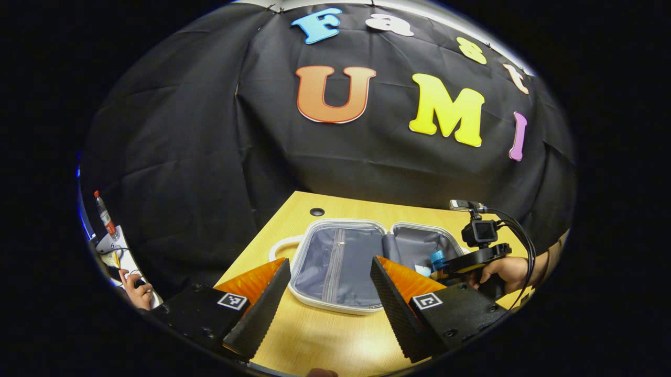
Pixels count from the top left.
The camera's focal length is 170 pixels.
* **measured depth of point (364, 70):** 455 mm
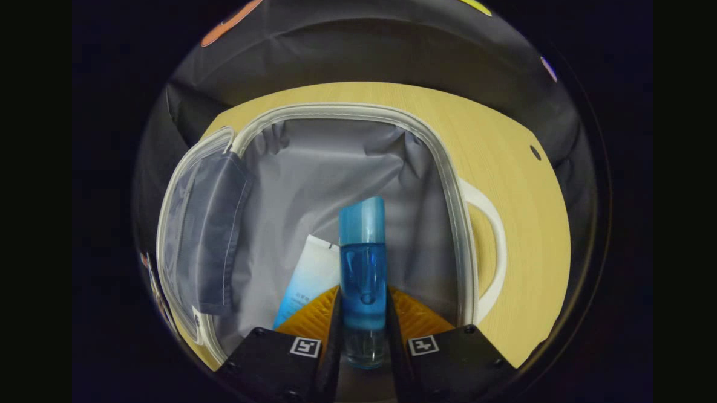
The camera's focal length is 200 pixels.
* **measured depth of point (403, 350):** 61 mm
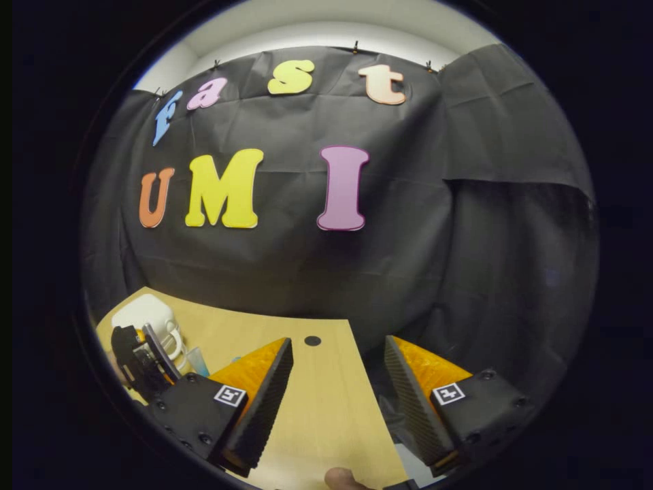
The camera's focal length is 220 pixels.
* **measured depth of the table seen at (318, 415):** 354 mm
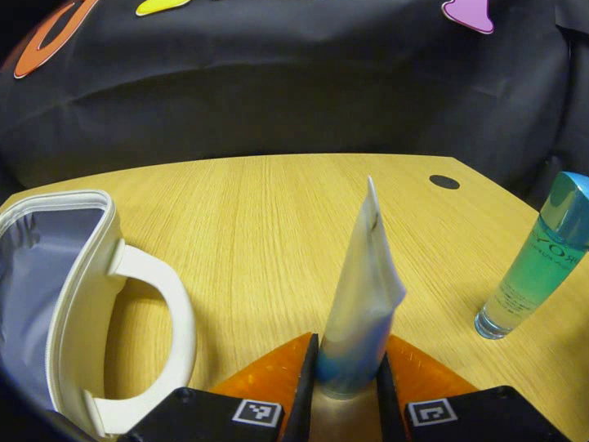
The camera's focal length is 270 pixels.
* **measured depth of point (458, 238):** 230 mm
